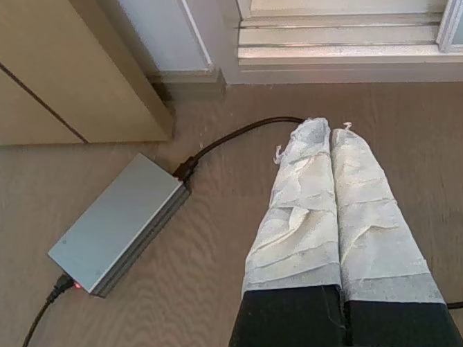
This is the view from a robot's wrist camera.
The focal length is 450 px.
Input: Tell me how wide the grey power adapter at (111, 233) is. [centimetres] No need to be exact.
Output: 11 centimetres
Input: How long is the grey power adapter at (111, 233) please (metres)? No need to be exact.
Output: 0.21 metres
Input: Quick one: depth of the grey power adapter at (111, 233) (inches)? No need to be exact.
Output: 27 inches
